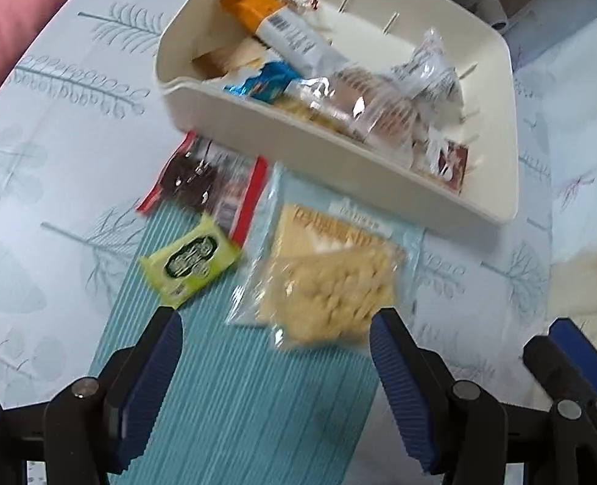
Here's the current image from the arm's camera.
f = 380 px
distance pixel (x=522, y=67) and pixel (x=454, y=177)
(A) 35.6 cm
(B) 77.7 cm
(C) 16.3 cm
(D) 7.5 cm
A
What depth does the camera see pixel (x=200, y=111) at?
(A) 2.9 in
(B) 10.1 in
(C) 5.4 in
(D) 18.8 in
B
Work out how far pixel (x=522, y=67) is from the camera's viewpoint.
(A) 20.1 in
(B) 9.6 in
A
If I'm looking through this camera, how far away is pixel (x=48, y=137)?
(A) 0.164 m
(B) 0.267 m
B
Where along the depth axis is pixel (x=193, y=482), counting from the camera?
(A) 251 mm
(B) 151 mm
A
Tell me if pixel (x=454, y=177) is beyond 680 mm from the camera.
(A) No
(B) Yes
A
